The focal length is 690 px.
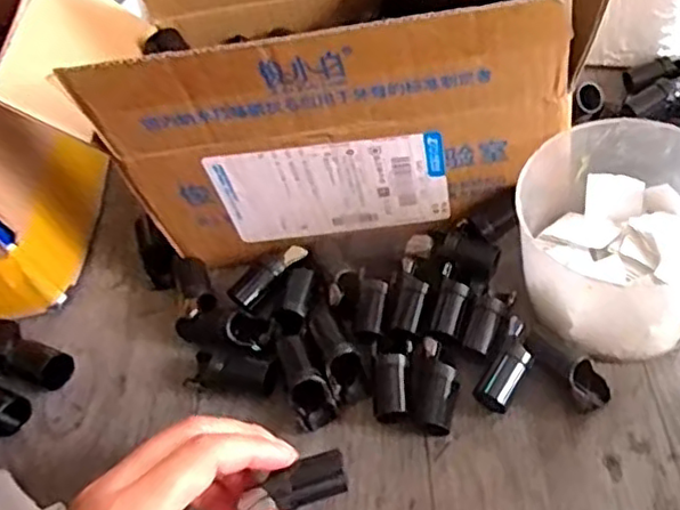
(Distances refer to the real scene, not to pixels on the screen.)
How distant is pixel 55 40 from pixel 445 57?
0.706 feet

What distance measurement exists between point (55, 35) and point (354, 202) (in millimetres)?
181

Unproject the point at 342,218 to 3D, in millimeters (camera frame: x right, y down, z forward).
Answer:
(6, -22, 428)

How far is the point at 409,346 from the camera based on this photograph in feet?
1.26

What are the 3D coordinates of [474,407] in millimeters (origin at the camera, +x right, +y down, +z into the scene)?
(75, 83, 366)

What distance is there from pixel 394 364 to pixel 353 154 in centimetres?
11.6

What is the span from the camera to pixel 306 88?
0.34 meters

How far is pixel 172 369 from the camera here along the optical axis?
0.43 m

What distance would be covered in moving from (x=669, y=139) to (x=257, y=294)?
0.26m

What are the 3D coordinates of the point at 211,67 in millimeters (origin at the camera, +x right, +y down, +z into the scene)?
(-55, -86, 335)

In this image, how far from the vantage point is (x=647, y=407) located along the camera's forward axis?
1.112 ft

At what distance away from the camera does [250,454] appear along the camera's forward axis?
0.32m

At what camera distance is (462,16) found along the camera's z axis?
30.7 centimetres

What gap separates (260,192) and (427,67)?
4.99 inches

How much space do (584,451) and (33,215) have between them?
0.34 m

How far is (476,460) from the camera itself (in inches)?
13.75

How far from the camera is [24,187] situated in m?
0.45

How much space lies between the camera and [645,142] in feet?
1.20
